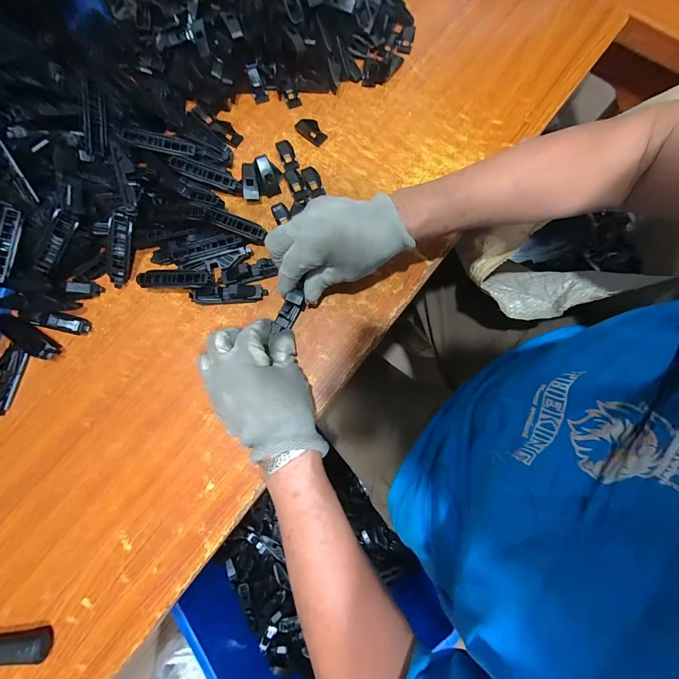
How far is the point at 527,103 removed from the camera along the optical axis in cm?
40.1

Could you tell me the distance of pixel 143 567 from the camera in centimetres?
29.7

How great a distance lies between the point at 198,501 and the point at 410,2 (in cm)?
67.0

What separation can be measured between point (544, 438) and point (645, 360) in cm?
8.7

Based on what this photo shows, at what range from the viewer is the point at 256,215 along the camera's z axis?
0.374 meters

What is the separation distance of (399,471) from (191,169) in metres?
0.430

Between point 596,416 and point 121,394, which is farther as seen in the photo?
point 121,394

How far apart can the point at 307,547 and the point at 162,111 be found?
0.499 metres

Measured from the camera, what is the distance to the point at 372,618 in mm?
233

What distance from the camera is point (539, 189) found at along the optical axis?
0.277 m

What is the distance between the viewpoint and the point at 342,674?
21.5 centimetres

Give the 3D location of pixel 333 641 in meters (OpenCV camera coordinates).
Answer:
(-0.004, 0.216, 0.225)

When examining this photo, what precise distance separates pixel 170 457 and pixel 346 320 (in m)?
0.227

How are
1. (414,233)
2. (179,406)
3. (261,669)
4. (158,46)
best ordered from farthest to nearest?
(261,669) → (158,46) → (179,406) → (414,233)

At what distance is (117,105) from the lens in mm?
351

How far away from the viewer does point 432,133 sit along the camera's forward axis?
38.8 centimetres

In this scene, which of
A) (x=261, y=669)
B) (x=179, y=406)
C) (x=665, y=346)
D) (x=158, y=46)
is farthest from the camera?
(x=261, y=669)

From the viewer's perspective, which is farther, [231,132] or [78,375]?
[231,132]

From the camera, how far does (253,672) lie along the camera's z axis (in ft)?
1.958

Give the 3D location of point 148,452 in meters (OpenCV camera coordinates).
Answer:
(-0.193, 0.114, 0.317)

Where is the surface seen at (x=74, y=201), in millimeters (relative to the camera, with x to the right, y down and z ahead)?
(-265, -137, 314)

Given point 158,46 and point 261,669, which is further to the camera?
point 261,669

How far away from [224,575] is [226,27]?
94.8 cm
